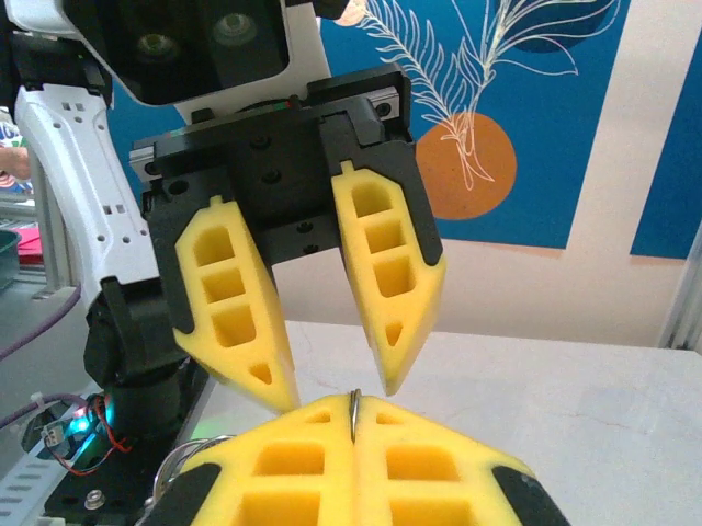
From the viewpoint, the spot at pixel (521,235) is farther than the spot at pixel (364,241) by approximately 22 inches.
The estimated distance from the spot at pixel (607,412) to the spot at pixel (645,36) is 20 inches.
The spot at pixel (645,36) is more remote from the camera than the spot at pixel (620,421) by 4 inches.
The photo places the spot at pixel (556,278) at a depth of 28 inches.
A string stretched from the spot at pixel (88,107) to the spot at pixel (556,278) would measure 27 inches.
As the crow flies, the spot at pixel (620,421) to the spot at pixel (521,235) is 12 inches.
